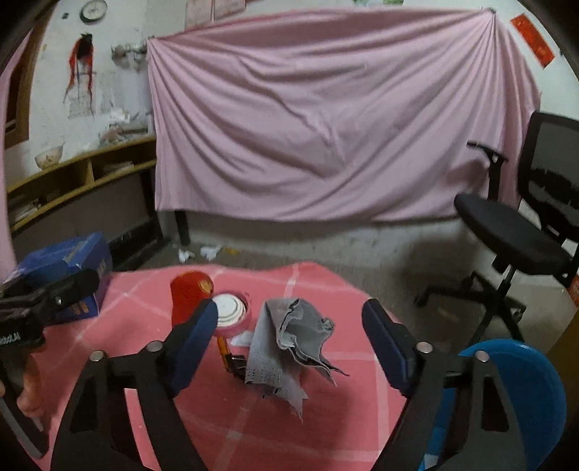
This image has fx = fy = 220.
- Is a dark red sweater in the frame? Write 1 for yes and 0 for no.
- 0
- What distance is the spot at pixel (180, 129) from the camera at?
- About 94.0cm.
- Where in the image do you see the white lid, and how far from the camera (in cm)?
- (232, 312), 21.9cm
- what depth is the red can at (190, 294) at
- About 20.2cm.
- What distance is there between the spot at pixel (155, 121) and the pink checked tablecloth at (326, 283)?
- About 119.3cm.
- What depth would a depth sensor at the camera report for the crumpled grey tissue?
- About 10.8cm.
